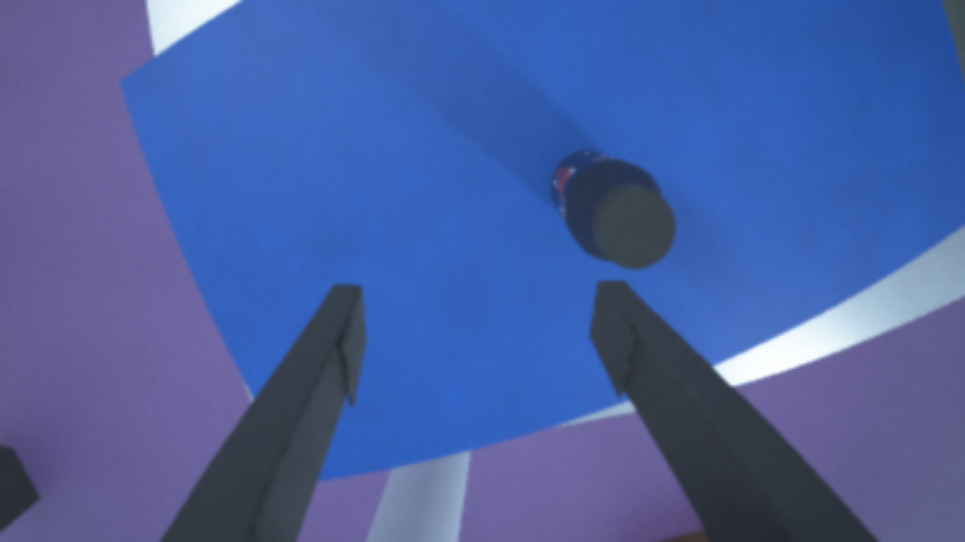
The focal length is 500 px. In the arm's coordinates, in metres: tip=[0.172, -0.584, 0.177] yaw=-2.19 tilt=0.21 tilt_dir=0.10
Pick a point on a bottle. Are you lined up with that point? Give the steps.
Bottle: at (621, 215)
Going straight down, the gripper lands at: (493, 214)
Offset right in the picture ≈ 0.049 m
Offset up in the picture ≈ 0.021 m
Picture right, in the arm's axes = (cos(yaw), sin(yaw)) = (cos(-2.19), sin(-2.19)) = (-0.580, -0.814)
Picture up, in the arm's axes = (-sin(yaw), cos(yaw)) = (0.814, -0.580)
Move = offset right * picture right + offset up * picture up = 0.049 * (-0.580, -0.814) + 0.021 * (0.814, -0.580) = (-0.011, -0.052) m
New position = tip + move = (0.172, -0.584) + (-0.011, -0.052) = (0.161, -0.636) m
Distance to move = sqrt((-0.011)^2 + (-0.052)^2) = 0.053 m
Lined up (within 0.02 m)? 0.053 >= 0.02, so no
